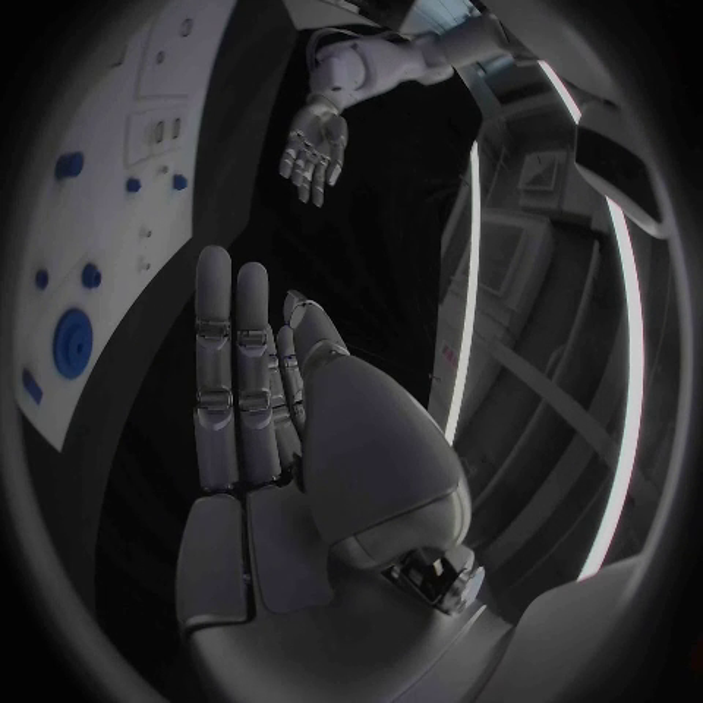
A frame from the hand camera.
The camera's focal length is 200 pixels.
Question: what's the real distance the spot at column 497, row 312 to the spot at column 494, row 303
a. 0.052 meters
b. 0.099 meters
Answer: b.

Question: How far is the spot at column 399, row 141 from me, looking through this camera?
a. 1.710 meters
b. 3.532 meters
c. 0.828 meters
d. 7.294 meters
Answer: c.

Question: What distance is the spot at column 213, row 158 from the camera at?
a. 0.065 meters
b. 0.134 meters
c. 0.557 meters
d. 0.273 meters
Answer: d.

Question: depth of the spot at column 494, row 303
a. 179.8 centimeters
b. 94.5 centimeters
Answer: a.

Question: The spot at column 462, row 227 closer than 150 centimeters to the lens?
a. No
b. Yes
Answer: a.

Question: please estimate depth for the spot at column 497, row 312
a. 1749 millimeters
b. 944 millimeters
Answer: a.

